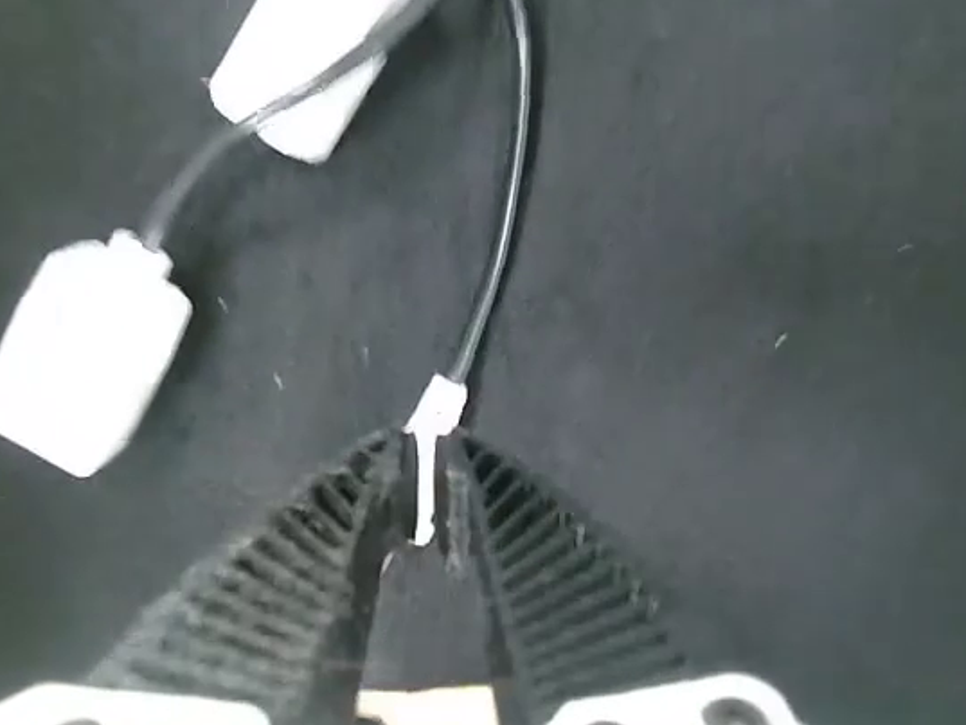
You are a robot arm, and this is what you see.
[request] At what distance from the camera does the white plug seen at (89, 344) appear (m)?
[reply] I'd estimate 0.186m.
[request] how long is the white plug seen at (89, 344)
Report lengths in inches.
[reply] I make the white plug seen at (89, 344) about 2.1in.
